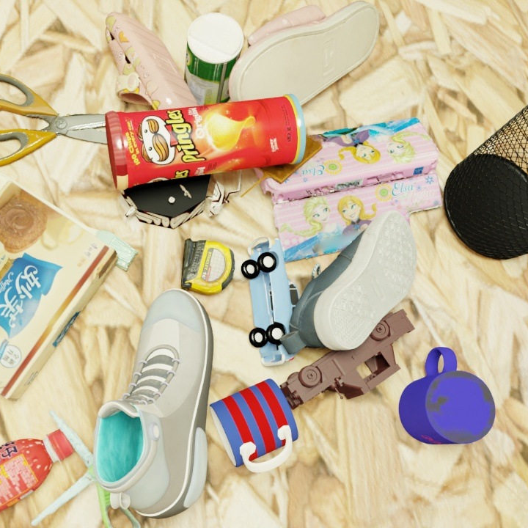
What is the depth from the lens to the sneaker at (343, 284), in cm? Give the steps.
Edge pixels: (289, 353), (411, 231)
Actual size across the view: about 20.4 cm
Apparent size = sqrt((411 - 289)^2 + (353 - 231)^2) = 173 px
Focal length: about 670 px
Distance from the camera = focal length * actual size / apparent size = 670 * 20.4 / 173 = 79.0 cm
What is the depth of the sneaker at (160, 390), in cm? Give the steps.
Edge pixels: (163, 292), (151, 518)
Actual size across the view: about 23.5 cm
Apparent size = sqrt((163 - 151)^2 + (518 - 292)^2) = 226 px
Distance from the camera = focal length * actual size / apparent size = 670 * 23.5 / 226 = 69.7 cm
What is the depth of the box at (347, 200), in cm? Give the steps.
Edge pixels: (274, 210), (438, 158)
Actual size across the view: about 21.8 cm
Apparent size = sqrt((438 - 274)^2 + (210 - 158)^2) = 172 px
Distance from the camera = focal length * actual size / apparent size = 670 * 21.8 / 172 = 84.9 cm
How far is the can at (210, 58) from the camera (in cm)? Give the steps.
Edge pixels: (216, 12), (210, 104)
Actual size across the view: about 11.5 cm
Apparent size = sqrt((216 - 210)^2 + (104 - 12)^2) = 92 px
Distance from the camera = focal length * actual size / apparent size = 670 * 11.5 / 92 = 83.8 cm
